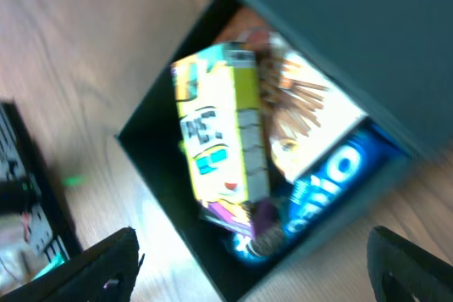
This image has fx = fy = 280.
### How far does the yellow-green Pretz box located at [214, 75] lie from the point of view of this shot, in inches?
8.1 inches

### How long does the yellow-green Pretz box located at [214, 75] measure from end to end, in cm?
14.7 centimeters

